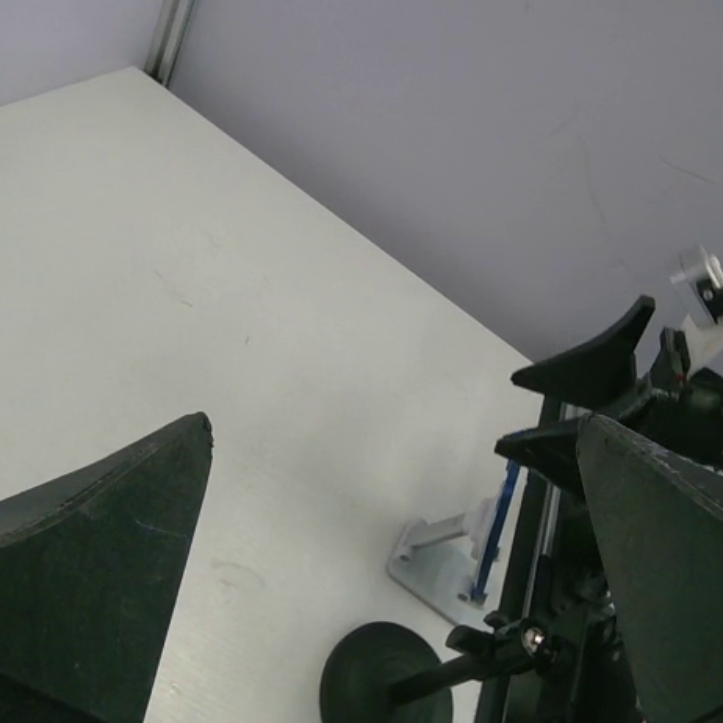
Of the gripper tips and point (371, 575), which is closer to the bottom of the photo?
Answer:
point (371, 575)
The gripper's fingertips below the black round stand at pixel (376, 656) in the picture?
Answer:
no
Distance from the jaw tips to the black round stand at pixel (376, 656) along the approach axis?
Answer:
39 mm
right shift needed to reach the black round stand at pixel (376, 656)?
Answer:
no
